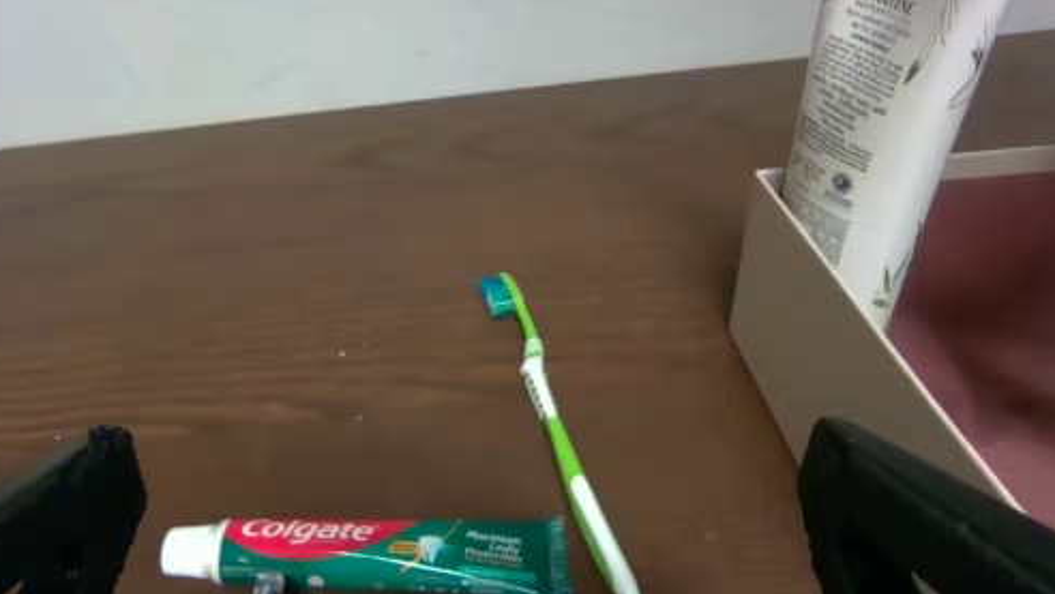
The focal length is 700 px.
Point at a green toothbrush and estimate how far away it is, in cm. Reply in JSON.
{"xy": [502, 294], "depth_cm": 37.5}
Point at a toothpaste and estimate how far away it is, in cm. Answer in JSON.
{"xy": [455, 554], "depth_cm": 24.3}
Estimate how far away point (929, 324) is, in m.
0.339
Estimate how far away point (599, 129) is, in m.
0.549
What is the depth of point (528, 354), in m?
0.340
